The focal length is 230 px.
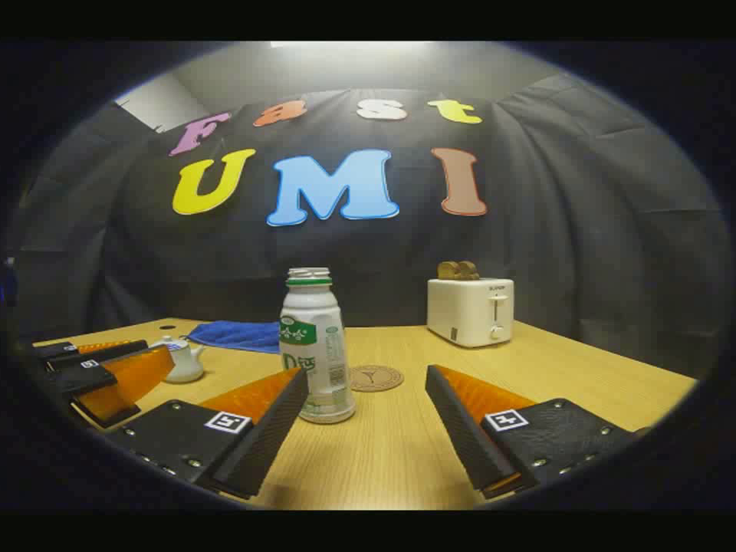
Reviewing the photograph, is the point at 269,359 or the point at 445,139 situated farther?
the point at 445,139

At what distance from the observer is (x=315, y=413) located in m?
0.179

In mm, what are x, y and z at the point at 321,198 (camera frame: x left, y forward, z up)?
(117, 569, 234)

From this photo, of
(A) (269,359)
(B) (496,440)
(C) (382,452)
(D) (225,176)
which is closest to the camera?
(B) (496,440)

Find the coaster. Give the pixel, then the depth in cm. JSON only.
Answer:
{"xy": [376, 378], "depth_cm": 29.3}

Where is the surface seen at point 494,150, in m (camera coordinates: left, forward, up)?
(-0.448, 0.571, 0.505)

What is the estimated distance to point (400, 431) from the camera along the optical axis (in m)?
0.170

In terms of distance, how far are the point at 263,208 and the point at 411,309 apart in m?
0.508

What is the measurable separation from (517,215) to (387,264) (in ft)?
1.538

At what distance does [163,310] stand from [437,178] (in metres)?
1.012

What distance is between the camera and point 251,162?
0.543 metres

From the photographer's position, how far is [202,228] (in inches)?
22.06

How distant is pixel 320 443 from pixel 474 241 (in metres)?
0.631

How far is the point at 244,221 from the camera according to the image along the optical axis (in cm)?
56.4

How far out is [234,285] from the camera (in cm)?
58.3

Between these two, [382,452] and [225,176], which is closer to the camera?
[382,452]

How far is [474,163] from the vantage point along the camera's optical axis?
1.887ft

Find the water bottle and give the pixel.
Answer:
(315, 349)

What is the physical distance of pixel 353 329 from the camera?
57.4 centimetres
